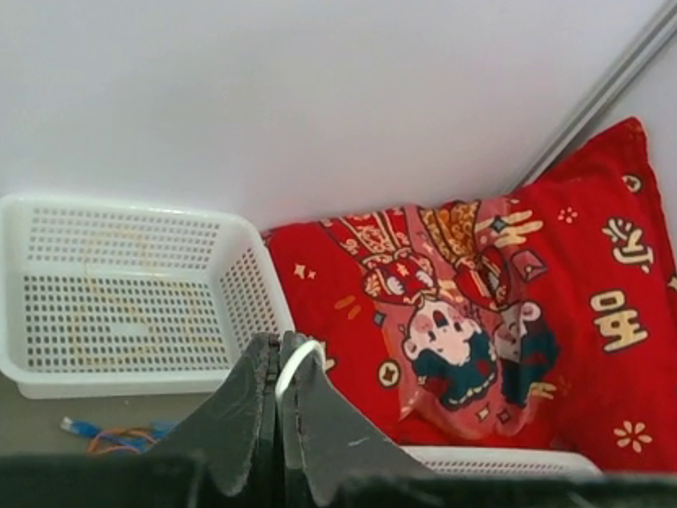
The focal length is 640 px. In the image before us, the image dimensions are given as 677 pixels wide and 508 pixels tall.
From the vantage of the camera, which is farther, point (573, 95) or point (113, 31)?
point (573, 95)

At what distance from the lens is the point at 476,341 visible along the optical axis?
87.7 centimetres

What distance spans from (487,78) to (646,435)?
50.2 centimetres

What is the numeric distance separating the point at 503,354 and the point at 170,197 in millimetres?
507

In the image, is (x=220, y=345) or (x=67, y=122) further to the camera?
(x=220, y=345)

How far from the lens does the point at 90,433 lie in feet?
2.253

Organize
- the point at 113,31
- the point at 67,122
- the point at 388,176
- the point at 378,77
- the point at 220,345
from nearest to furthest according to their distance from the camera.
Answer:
1. the point at 113,31
2. the point at 67,122
3. the point at 378,77
4. the point at 220,345
5. the point at 388,176

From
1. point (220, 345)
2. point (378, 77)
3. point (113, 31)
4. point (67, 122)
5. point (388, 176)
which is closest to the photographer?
point (113, 31)

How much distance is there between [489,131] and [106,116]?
54.5 cm

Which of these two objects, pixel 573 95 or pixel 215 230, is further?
pixel 573 95

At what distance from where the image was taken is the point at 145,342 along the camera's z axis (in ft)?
2.632

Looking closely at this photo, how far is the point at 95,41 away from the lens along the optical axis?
0.630m

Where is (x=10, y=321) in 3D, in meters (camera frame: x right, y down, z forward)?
(-0.361, 0.074, 0.667)

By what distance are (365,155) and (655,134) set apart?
1.326 feet

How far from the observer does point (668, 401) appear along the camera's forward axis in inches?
32.67

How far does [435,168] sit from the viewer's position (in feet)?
3.216

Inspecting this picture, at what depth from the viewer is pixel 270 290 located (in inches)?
32.74

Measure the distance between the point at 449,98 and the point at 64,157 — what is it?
50.4 cm

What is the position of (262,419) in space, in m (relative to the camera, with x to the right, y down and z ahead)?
(-0.011, 0.024, 0.092)

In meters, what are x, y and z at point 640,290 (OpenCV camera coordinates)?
(0.384, 0.047, 0.849)

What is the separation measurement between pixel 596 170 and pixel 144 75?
0.638 metres

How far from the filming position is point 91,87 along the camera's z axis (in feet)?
2.189

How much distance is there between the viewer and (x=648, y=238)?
0.882m
